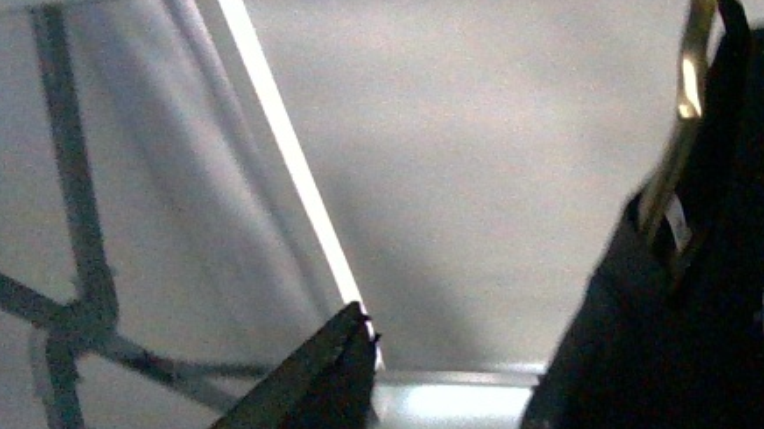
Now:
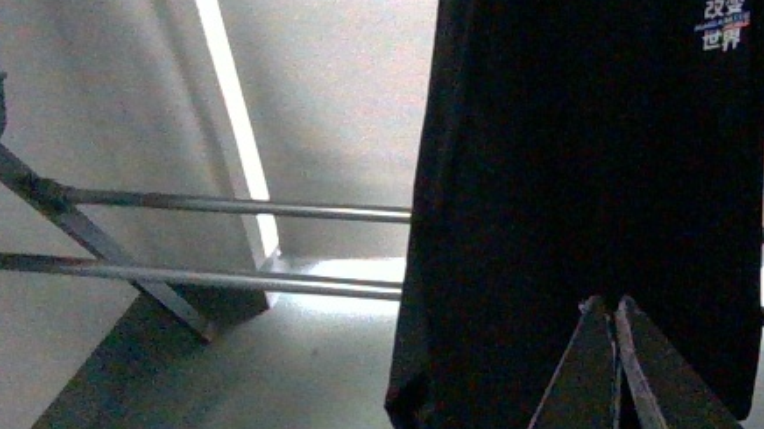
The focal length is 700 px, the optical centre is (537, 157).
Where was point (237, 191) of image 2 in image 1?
hidden
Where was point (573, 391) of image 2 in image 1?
on the gripper
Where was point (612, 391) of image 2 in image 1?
on the gripper
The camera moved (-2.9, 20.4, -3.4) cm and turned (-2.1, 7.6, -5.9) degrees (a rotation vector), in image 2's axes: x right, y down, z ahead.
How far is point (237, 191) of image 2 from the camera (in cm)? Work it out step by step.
Same point in image 1: hidden, so can't triangulate
Depth ≈ 170.2 cm
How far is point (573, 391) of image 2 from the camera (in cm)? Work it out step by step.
Same point in image 1: it moves with the camera, so can't triangulate
Depth ≈ 7.8 cm
